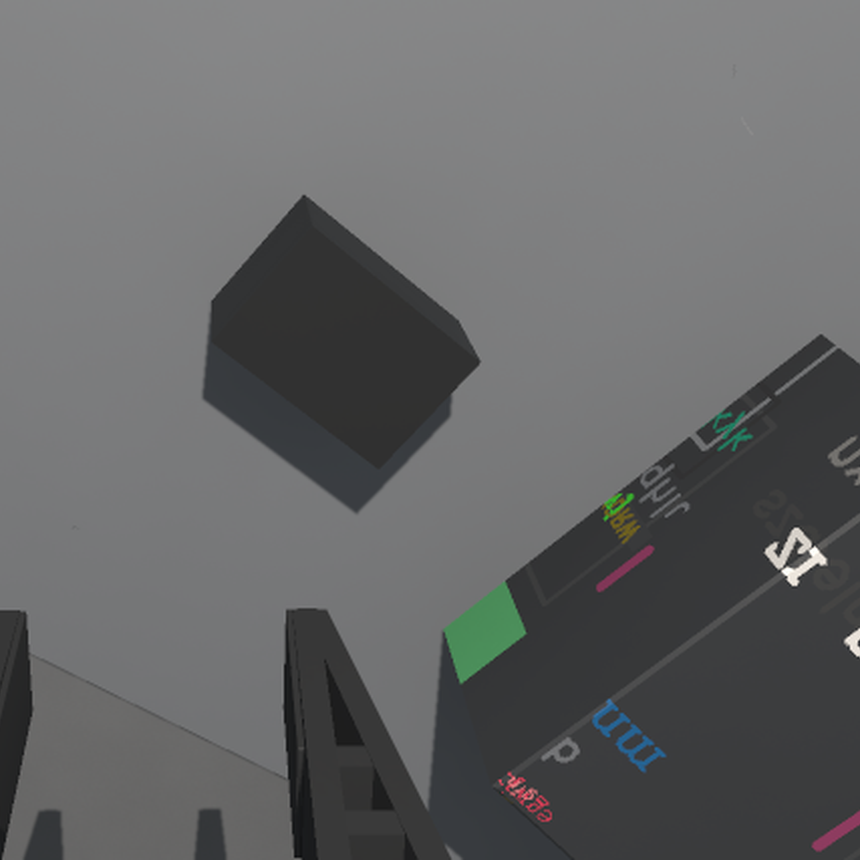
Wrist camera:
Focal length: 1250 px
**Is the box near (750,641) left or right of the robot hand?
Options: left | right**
right

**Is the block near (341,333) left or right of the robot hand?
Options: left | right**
right

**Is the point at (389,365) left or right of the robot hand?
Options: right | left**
right

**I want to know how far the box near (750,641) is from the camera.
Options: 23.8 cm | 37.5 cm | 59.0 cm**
23.8 cm

